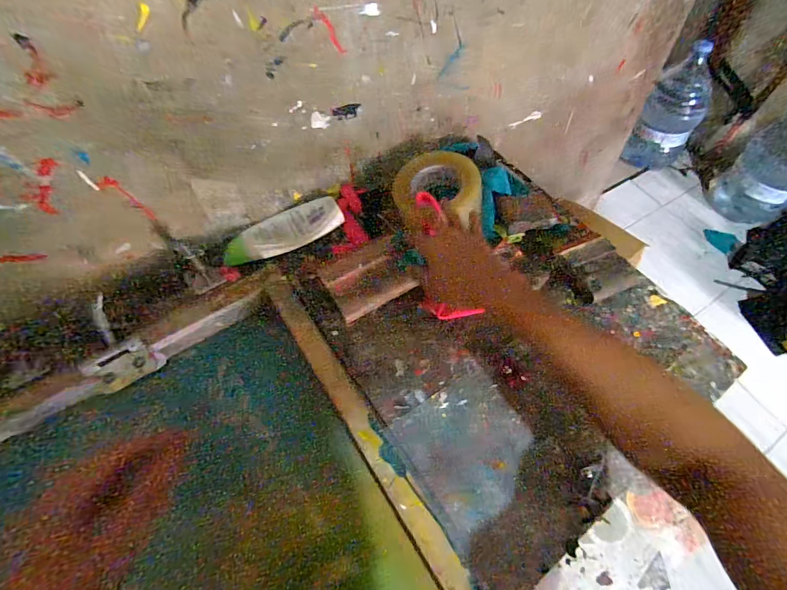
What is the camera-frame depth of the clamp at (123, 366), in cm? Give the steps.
Edges: (80, 369), (167, 360)
Actual span across the line of sight ≈ 9.8 cm
Span in pixels = √((167 - 80)² + (369 - 360)²) = 87 px
Focal length ≈ 390 px
Distance = focal length × actual span / span in pixels = 390 × 9.8 / 87 = 43.9 cm
